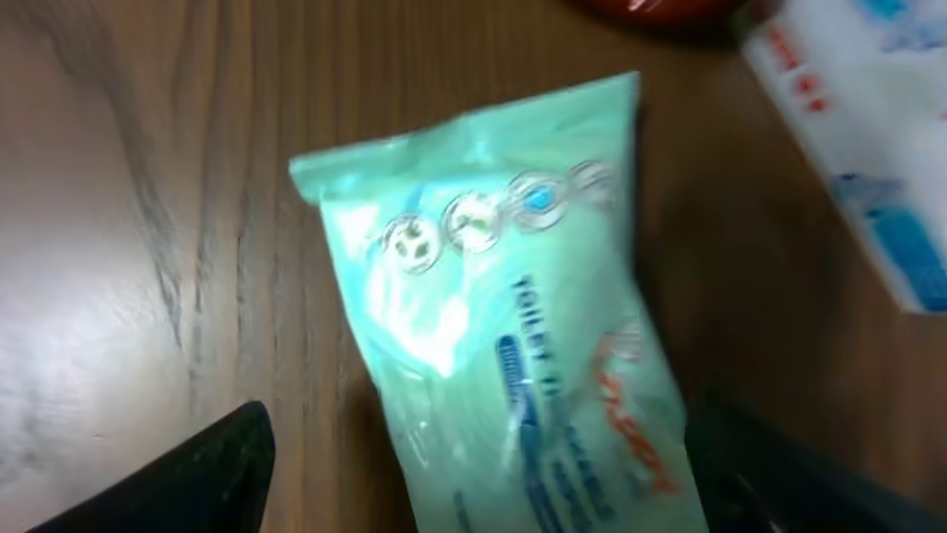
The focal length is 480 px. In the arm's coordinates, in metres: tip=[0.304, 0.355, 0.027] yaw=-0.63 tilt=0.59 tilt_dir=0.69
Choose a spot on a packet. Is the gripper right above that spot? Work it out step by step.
Packet: pixel (475, 206)
Going straight down, the gripper lands at: (460, 430)
Error right in the picture ≈ 0.003 m
Error up in the picture ≈ 0.050 m
Picture right, in the arm's axes = (cos(yaw), sin(yaw)) = (cos(-0.63), sin(-0.63)) = (0.808, -0.589)
Picture up, in the arm's axes = (-sin(yaw), cos(yaw)) = (0.589, 0.808)
Move = error right · picture right + error up · picture up = 0.003 · (0.808, -0.589) + 0.050 · (0.589, 0.808) = (0.032, 0.039) m
Target = tip + move = (0.304, 0.355) + (0.032, 0.039) = (0.336, 0.394) m
Distance to move = √(0.032² + 0.039²) = 0.050 m
Lined up (within 0.02 m)? 0.050 ≥ 0.02, so no
